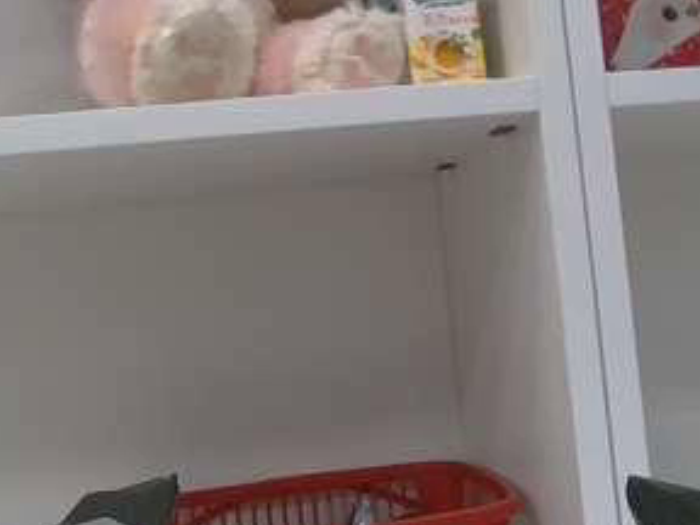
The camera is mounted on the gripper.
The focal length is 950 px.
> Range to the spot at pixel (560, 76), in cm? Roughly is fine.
48 centimetres.
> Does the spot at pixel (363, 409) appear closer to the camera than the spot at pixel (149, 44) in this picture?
No.
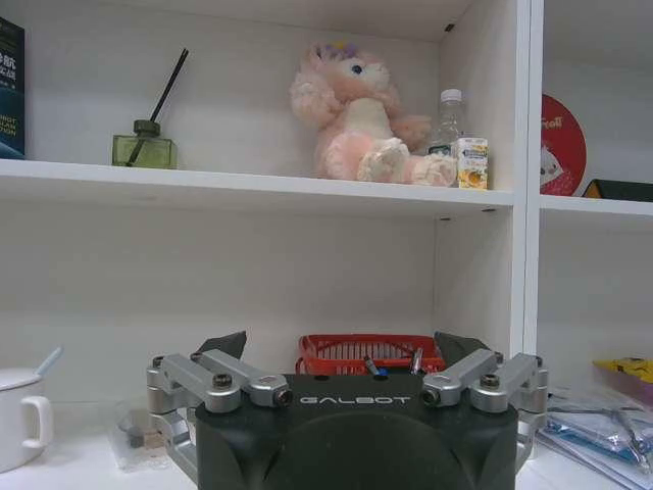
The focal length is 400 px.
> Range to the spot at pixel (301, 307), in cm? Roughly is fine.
70 centimetres.
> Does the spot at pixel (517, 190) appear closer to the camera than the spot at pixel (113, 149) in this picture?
Yes.
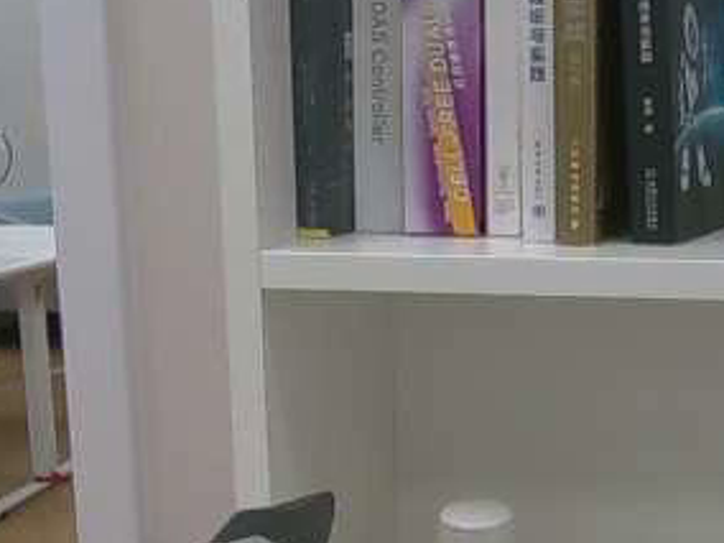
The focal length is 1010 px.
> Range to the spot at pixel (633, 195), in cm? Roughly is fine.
48 centimetres.
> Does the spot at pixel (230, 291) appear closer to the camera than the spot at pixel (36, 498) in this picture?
Yes.
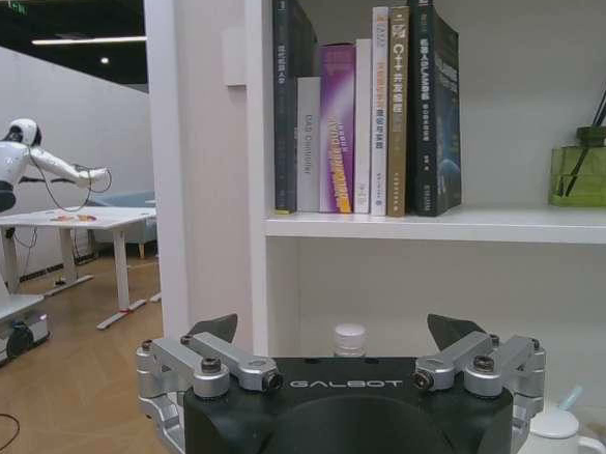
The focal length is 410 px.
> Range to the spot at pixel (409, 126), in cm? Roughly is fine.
48 centimetres.
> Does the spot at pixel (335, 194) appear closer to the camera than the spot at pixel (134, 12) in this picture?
Yes.
